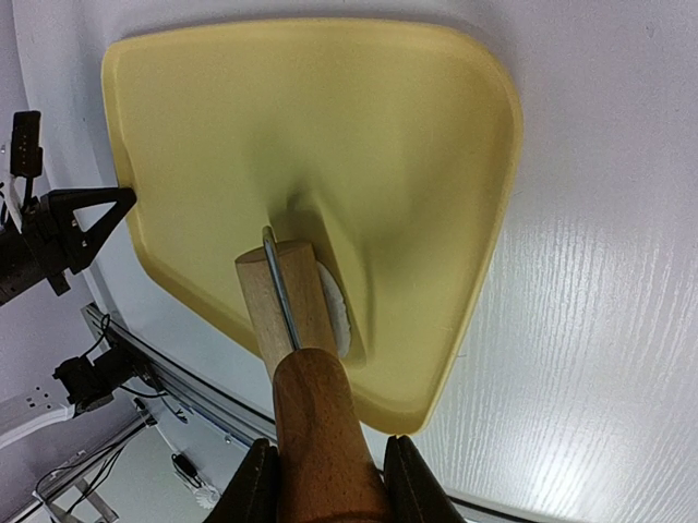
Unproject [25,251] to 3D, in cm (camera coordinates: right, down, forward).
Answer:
(-26.8, -0.9, 24.2)

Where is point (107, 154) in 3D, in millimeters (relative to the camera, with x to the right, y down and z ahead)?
(-217, -101, 294)

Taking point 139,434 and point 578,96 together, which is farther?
point 139,434

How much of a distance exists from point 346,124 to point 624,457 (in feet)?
0.707

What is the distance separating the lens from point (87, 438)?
0.669 metres

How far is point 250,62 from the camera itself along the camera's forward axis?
0.159 meters

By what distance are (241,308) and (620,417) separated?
25.0 cm

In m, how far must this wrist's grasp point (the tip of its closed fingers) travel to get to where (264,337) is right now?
0.088

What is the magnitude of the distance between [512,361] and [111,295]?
56.0 centimetres

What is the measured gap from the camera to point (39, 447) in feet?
1.842

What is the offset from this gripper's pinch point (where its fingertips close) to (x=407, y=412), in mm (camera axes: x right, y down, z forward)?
(38, 41, 122)

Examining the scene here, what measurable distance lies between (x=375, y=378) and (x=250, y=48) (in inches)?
7.61

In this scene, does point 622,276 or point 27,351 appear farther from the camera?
point 27,351

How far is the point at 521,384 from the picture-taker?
15.9 centimetres

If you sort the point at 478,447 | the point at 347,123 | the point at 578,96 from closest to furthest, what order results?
the point at 578,96
the point at 347,123
the point at 478,447

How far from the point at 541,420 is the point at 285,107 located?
19.7 centimetres

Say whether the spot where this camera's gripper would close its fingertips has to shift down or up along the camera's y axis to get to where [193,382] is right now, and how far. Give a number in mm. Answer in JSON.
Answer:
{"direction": "down", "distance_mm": 101}

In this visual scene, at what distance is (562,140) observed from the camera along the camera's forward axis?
10.4 cm

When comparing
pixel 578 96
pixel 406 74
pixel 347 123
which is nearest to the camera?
pixel 578 96

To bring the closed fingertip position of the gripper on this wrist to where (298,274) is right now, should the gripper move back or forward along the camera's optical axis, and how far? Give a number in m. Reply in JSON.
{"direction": "forward", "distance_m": 0.074}

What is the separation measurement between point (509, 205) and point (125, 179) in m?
0.301

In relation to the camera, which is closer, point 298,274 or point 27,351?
point 298,274

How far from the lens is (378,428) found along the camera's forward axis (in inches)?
8.99

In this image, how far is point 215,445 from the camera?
1.721 feet

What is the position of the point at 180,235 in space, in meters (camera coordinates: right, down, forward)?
(-0.125, -0.020, 0.275)

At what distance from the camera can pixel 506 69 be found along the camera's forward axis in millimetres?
104

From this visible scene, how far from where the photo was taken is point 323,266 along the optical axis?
0.194 metres
